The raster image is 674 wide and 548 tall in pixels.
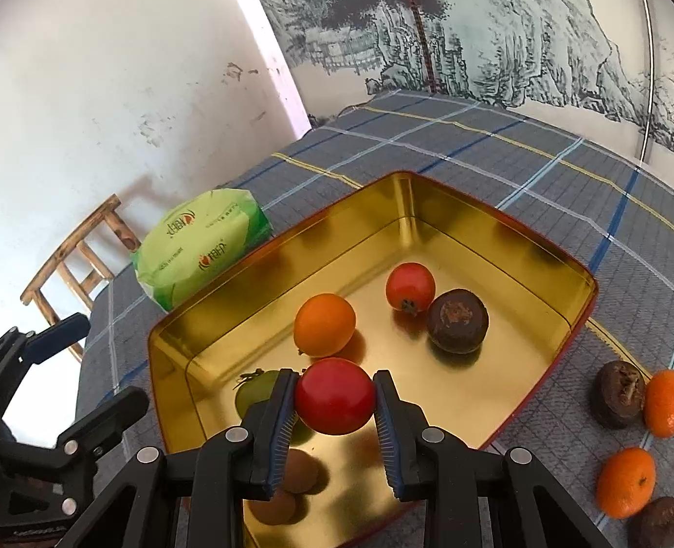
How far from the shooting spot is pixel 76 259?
2.018ft

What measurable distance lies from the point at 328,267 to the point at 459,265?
0.103 meters

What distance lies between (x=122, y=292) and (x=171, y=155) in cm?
65.0

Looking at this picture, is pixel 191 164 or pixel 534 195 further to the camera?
pixel 191 164

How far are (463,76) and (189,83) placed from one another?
0.768 meters

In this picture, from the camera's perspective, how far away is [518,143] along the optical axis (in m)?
0.326

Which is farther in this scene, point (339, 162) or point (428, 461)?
point (339, 162)

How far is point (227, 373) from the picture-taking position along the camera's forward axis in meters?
0.201

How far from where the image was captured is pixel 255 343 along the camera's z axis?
0.697 feet

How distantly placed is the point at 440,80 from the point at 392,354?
65.9 cm

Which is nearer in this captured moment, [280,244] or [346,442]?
[346,442]

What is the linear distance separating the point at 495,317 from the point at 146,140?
0.968 meters

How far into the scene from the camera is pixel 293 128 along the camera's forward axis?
3.357 ft

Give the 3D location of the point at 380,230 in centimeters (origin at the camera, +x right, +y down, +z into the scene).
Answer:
(3.8, -3.8, 25.4)

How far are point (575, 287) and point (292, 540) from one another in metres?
0.215

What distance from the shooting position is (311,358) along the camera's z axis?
0.193 metres

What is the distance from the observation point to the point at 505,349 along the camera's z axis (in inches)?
6.28

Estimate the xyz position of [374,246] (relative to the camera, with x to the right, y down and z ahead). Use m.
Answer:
(0.031, -0.023, 0.248)

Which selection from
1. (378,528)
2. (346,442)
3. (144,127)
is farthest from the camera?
(144,127)

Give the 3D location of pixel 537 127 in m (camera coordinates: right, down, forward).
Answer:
(0.312, -0.237, 0.353)

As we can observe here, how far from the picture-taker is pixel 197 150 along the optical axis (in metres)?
0.837

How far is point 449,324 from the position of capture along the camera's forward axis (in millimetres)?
158

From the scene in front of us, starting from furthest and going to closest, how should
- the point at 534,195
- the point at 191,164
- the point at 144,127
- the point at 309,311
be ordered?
the point at 191,164 > the point at 144,127 > the point at 534,195 > the point at 309,311
